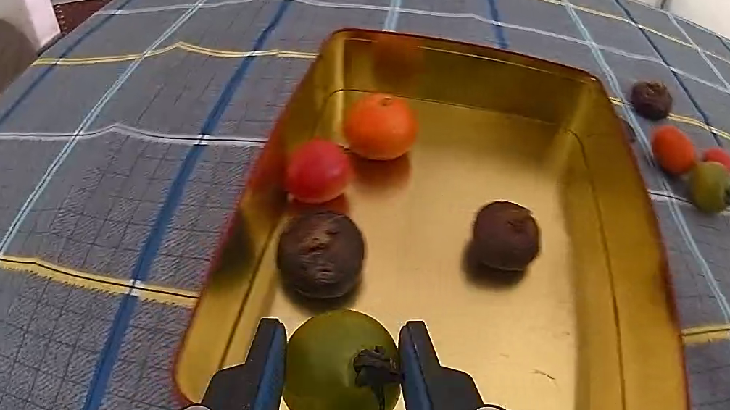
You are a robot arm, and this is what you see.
(1) If the robot picked up the green fruit located at [331, 379] and set it down at the red fruit located at [317, 170], would the object move farther from the camera or closer to the camera?
1. closer 2. farther
Solution: 2.
(2) Which way across the photo must the red fruit located at [317, 170] be dragged so that it reaches the gold tin tray located at [639, 234]? Select right or left.
1. left 2. right
Solution: 2.
(3) Is the width of the orange fruit located at [380, 127] larger than 89 millimetres?
1. No 2. Yes
Solution: 1.
(4) Getting the gold tin tray located at [639, 234] to the orange fruit located at [380, 127] means moving it which way on screen, right or left?
1. right 2. left
Solution: 2.
(5) From where the camera sits, is the green fruit located at [331, 379] closer or farther than the gold tin tray located at [639, 234]?
1. closer 2. farther
Solution: 1.
(6) Where the green fruit located at [331, 379] is the reference, is the gold tin tray located at [639, 234] right or left of it in the photo?
1. left 2. right
Solution: 2.
